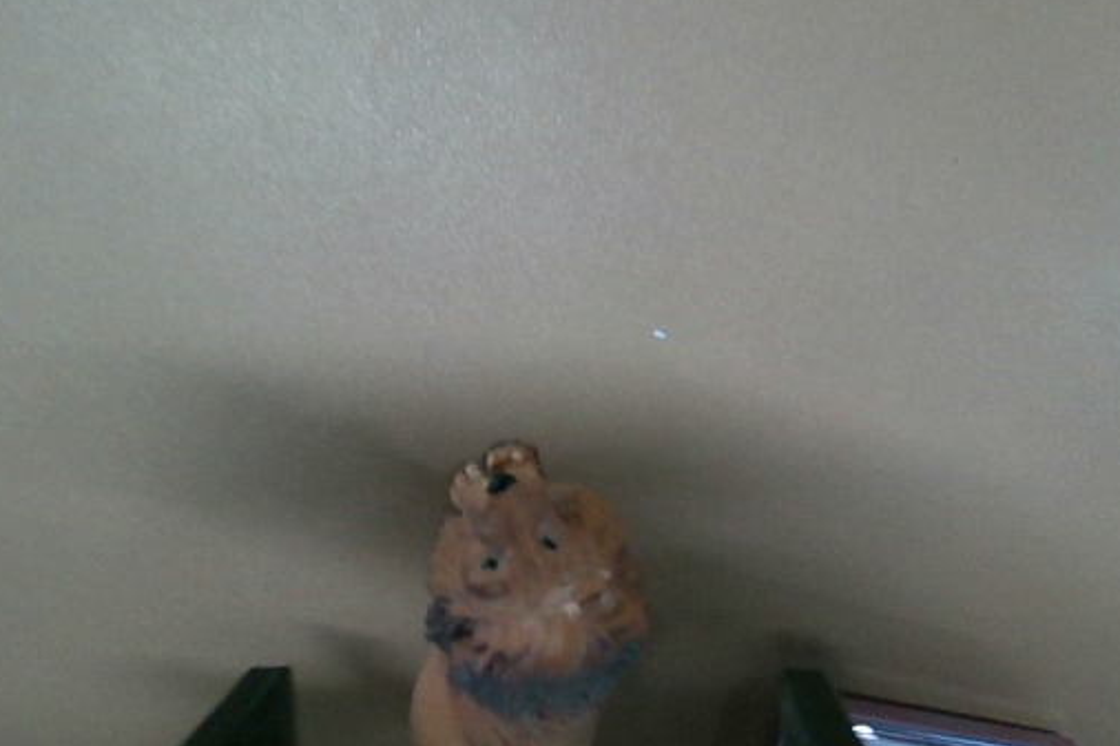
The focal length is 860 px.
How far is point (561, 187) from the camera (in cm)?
17.8
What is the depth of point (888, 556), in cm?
19.4
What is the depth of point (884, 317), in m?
0.187
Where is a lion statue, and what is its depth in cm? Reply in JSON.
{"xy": [521, 647], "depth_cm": 12.8}
